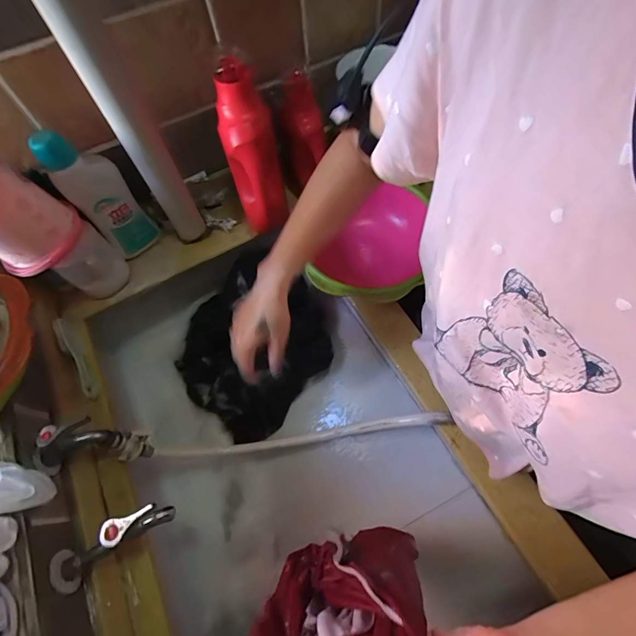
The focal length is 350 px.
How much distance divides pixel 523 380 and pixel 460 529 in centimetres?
38.0

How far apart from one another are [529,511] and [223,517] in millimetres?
510

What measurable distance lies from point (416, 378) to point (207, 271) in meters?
0.463

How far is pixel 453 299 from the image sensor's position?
315 millimetres

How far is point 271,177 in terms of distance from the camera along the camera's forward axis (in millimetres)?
631

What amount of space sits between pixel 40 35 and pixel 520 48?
0.606 m

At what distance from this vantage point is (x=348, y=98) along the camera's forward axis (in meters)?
0.350

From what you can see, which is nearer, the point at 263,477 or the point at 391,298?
the point at 391,298

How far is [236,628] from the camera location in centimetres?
59.6

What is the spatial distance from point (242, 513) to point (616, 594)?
571 mm

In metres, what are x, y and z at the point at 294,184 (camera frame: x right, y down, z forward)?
(-0.045, -0.259, 0.689)

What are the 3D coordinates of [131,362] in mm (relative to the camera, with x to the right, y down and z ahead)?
(-416, 100, 793)

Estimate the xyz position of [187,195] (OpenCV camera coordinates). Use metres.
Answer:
(-0.257, -0.240, 0.696)

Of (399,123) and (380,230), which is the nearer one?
(399,123)

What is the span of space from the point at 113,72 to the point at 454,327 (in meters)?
0.740

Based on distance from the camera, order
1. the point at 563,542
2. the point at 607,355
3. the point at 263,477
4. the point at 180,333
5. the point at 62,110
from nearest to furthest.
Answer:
the point at 607,355 < the point at 563,542 < the point at 62,110 < the point at 263,477 < the point at 180,333

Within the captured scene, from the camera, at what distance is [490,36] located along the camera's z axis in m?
0.197

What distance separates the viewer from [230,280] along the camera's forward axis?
2.599 feet

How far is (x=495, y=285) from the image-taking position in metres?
0.275

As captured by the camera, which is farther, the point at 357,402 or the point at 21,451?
the point at 357,402

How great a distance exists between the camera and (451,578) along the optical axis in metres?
0.526

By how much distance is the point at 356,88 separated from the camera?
13.31 inches

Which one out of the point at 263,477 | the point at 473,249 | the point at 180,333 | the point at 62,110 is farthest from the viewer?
the point at 180,333
